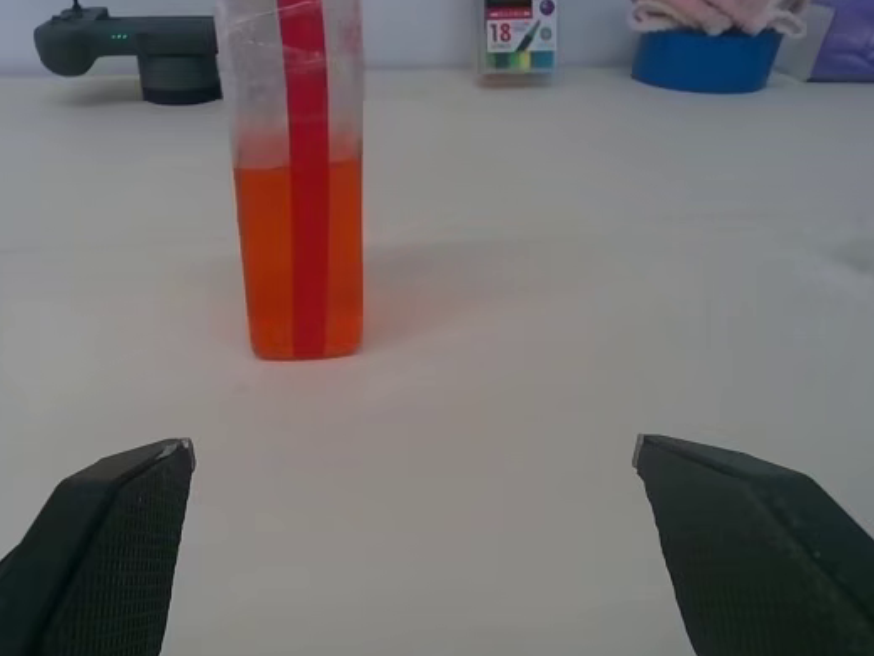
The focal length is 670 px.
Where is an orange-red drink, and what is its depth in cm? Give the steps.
Position in the image: (301, 256)
Edge pixels: (235, 178), (361, 173)
Span in the image = √((361 − 235)² + (178 − 173)²) = 126 px
True span ≈ 3.9 cm
Depth = focal length × true span ÷ span in the image = 670 × 3.9 ÷ 126 = 20.7 cm
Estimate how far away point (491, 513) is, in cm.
17.9
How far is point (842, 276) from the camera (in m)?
0.296
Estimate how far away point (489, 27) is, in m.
0.558
